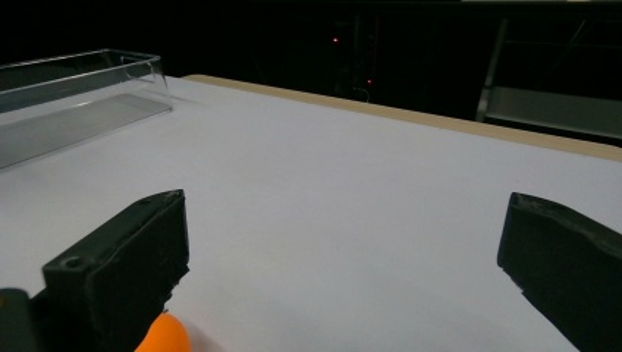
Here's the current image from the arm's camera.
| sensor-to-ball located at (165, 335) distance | 156 millimetres |
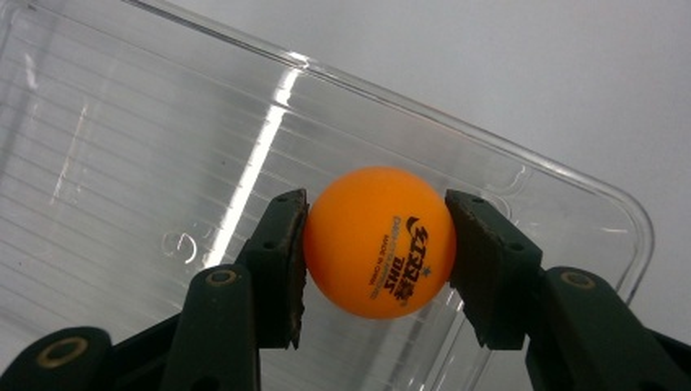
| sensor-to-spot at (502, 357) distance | 151 millimetres |
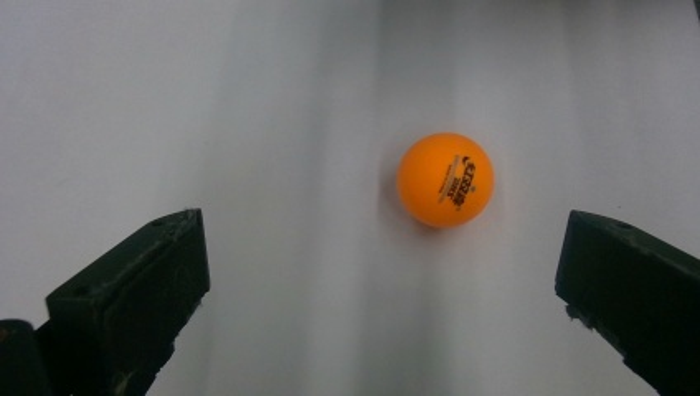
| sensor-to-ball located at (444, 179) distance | 136 millimetres |
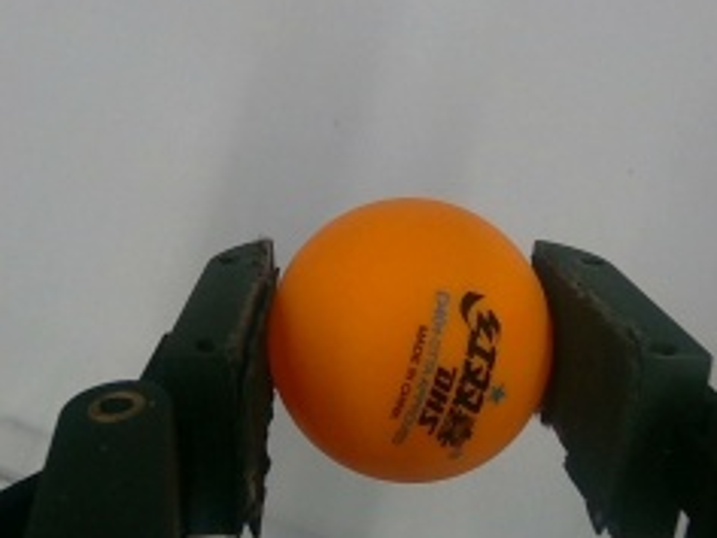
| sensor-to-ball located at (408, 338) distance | 70 millimetres |
